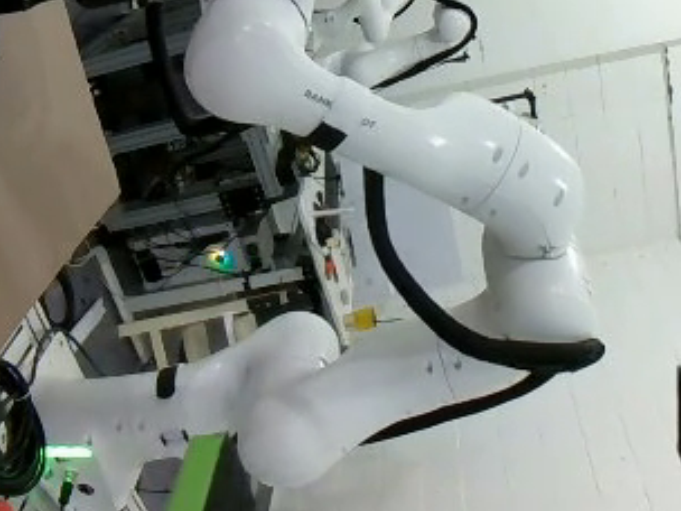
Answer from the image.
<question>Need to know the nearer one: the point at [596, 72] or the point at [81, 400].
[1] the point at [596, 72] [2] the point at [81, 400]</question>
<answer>2</answer>
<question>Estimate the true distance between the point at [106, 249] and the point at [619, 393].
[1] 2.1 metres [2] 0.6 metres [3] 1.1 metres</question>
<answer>1</answer>
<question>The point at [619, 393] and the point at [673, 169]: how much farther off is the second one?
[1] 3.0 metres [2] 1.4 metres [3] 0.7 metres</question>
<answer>3</answer>
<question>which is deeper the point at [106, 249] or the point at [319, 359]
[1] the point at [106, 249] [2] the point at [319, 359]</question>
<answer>1</answer>
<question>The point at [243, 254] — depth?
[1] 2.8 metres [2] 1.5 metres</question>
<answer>1</answer>
